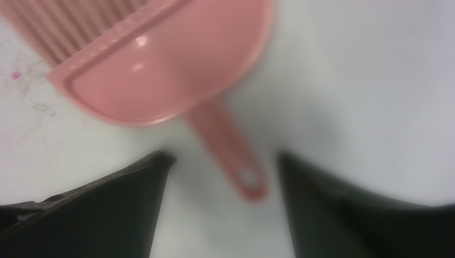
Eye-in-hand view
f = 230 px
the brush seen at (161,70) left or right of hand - left
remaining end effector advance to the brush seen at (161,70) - 0.020 metres
